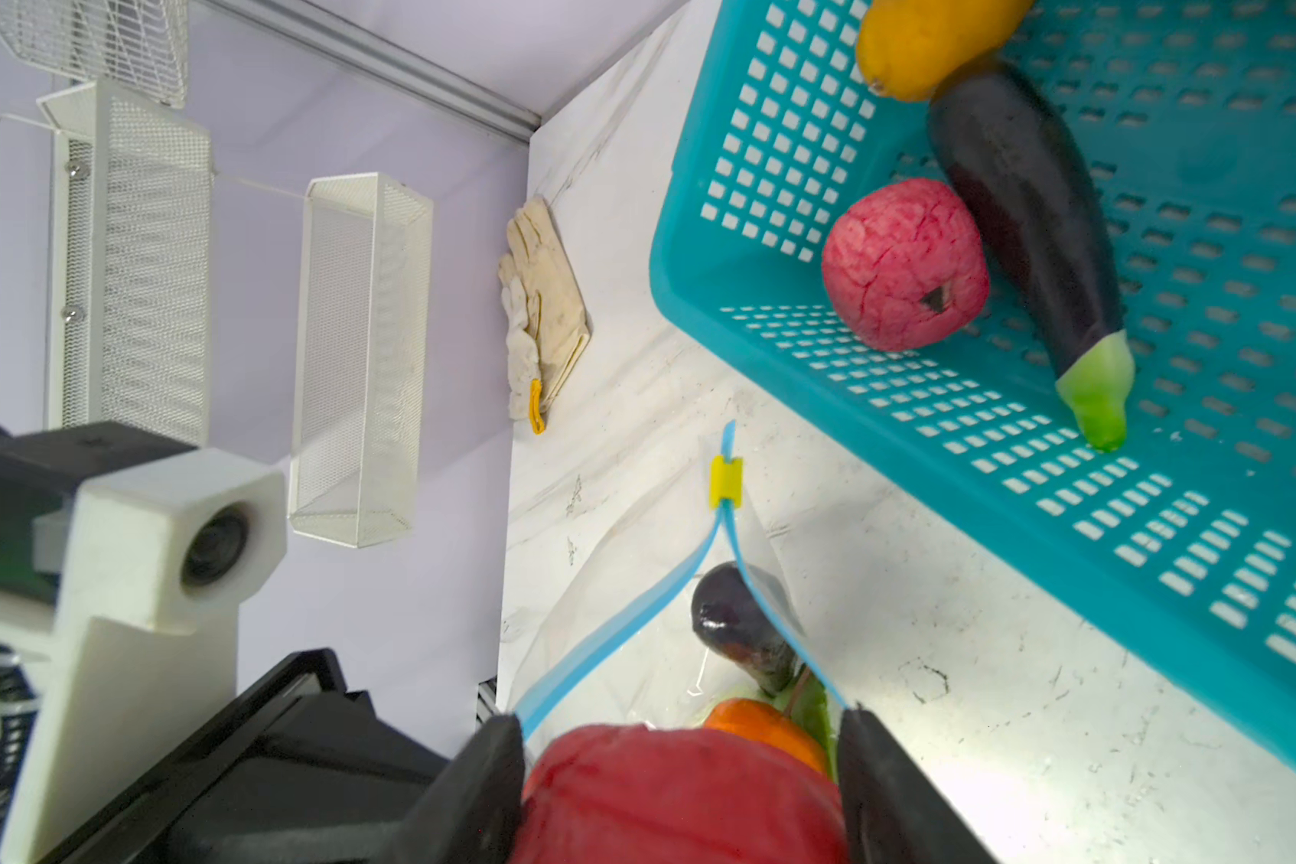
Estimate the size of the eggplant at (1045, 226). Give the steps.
True span ≈ 14.1 cm
Endpoints: (964, 68), (1130, 391)
Apparent span = √((1130 − 964)² + (391 − 68)²) = 363 px
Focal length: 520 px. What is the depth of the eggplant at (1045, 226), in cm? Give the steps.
Distance from the camera = focal length × true span ÷ apparent span = 520 × 14.1 ÷ 363 = 20.2 cm
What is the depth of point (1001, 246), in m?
0.22
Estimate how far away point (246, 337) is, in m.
0.53
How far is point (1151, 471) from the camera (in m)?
0.19
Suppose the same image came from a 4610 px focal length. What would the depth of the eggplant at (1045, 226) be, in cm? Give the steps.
Distance from the camera = focal length × true span ÷ apparent span = 4610 × 14.1 ÷ 363 = 179.1 cm
